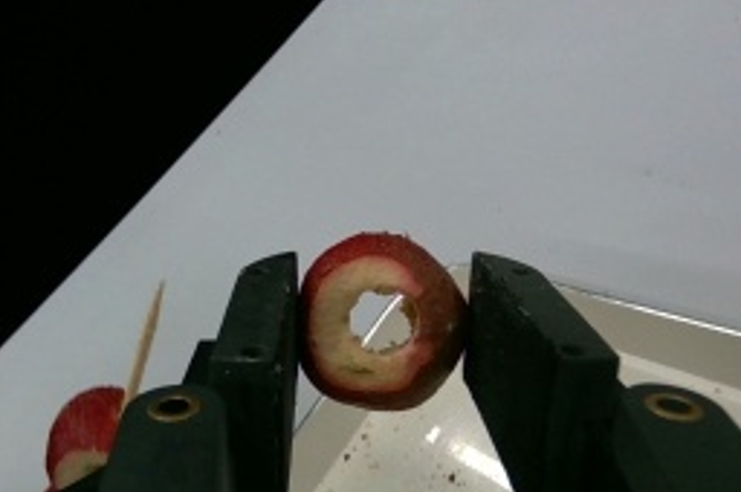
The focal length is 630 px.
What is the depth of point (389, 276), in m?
0.084
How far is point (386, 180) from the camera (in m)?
0.331
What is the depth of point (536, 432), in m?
0.074
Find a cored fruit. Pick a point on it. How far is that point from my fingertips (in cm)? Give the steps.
Where the fingertips would meet: pixel (378, 302), depth ≈ 11.2 cm
Cored fruit: pixel (386, 377), depth ≈ 8.3 cm
Ahead = object depth - fingertip depth = 8.3 - 11.2 = -2.9 cm
Right of the fingertips ≈ -0.1 cm
Down from the fingertips ≈ 0.8 cm
Distance = √(ahead² + right² + down²) = √((-2.9)² + (-0.1)² + 0.8²) = 3.0 cm
